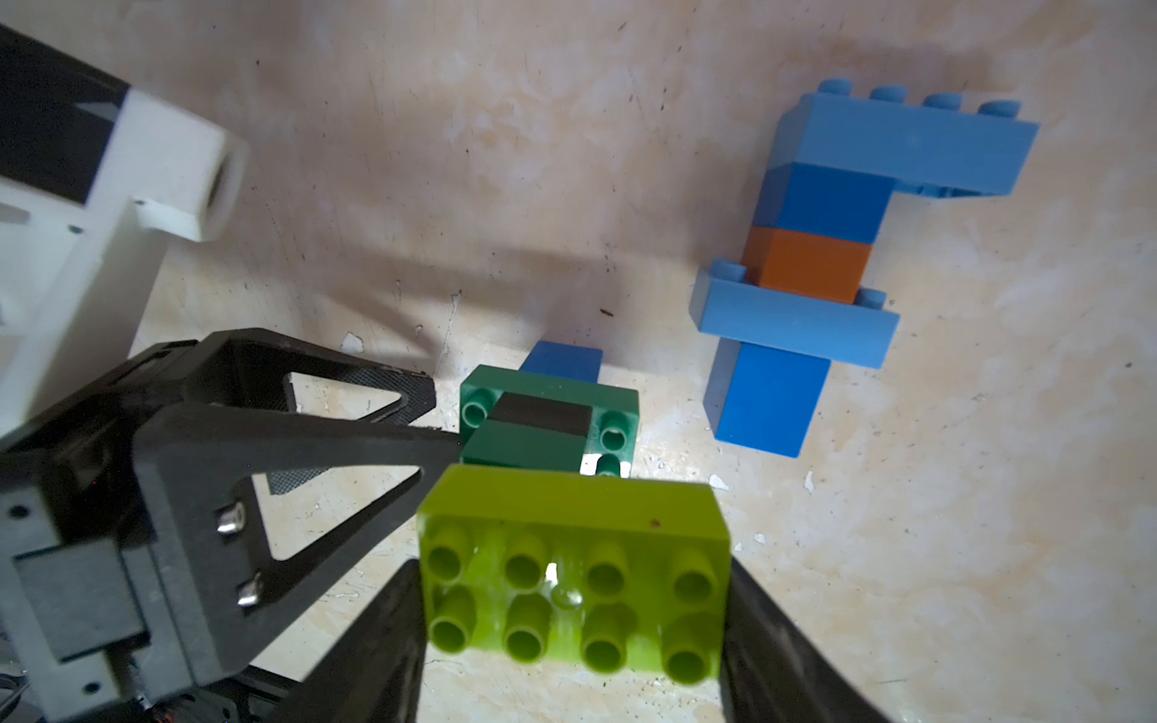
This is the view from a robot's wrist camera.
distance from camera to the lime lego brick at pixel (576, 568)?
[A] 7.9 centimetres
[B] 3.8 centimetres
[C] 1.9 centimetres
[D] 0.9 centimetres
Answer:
A
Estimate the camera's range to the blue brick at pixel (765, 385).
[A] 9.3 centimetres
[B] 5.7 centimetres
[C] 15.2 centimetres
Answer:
C
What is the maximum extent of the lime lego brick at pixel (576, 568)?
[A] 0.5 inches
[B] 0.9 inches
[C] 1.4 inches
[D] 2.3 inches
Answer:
D
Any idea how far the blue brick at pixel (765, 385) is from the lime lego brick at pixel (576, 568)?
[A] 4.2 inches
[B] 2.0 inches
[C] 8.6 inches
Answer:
A
